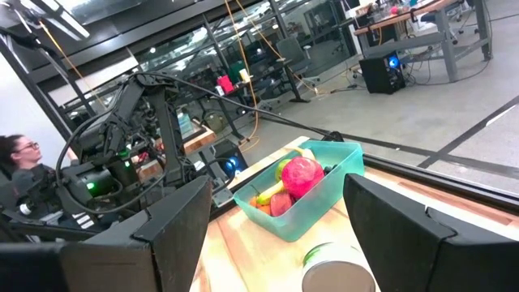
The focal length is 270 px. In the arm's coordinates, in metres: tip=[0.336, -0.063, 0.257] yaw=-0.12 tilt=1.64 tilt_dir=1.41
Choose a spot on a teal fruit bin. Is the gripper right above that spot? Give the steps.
Teal fruit bin: pixel (304, 195)
Spot straight below the gripper: below the picture
Gap right in the picture ≈ -0.012 m
Gap up in the picture ≈ 0.324 m
Picture right, in the arm's axes = (cos(yaw), sin(yaw)) = (cos(-0.12), sin(-0.12)) = (0.993, -0.120)
Picture up, in the arm's axes = (-sin(yaw), cos(yaw)) = (0.120, 0.993)
Move = gap right × picture right + gap up × picture up = -0.012 × (0.993, -0.120) + 0.324 × (0.120, 0.993) = (0.027, 0.323) m
Target = tip + move = (0.336, -0.063) + (0.027, 0.323) = (0.363, 0.260) m
Length of the move = √(0.027² + 0.323²) = 0.324 m
Lined up (within 0.02 m)? 0.324 ≥ 0.02, so no
